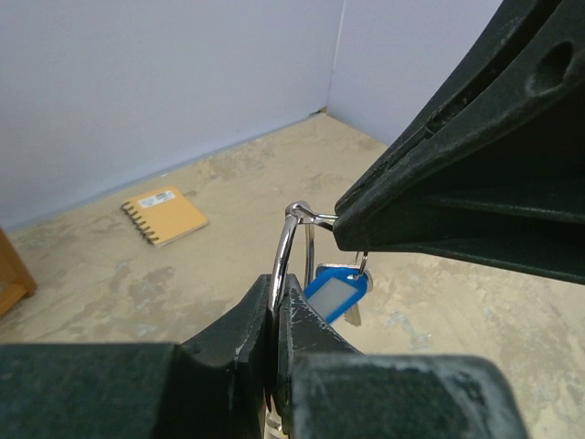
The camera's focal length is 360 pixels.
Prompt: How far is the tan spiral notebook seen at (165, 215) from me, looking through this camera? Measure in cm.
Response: 49.9

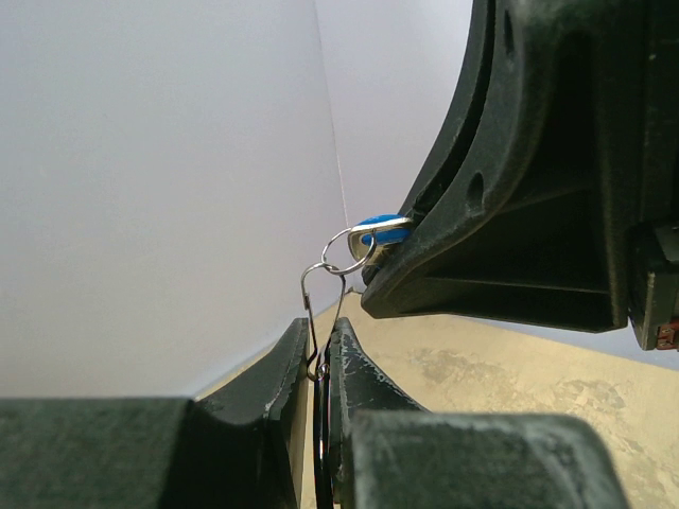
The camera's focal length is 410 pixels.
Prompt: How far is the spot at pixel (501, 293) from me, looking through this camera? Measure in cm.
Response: 13.4

